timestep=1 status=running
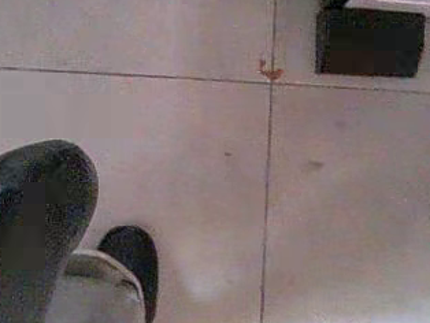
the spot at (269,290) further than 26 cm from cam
Yes
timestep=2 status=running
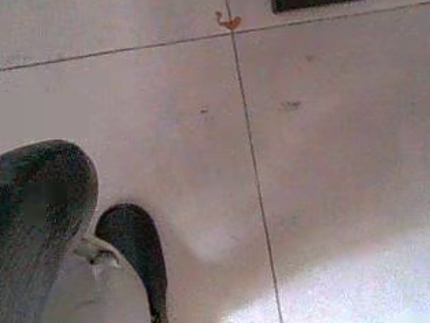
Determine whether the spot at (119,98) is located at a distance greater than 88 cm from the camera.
No
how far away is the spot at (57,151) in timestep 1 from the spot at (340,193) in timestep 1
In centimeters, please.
About 57.3 cm
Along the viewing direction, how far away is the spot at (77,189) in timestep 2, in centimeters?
About 9.9 cm
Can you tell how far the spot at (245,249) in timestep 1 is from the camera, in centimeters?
About 62.9 cm
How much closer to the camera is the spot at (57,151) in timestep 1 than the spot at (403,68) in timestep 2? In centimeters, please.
52.9 cm
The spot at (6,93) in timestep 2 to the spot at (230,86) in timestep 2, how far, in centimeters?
About 24.4 cm
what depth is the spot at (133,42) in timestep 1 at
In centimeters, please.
About 59.8 cm
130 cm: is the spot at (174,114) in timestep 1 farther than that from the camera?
No
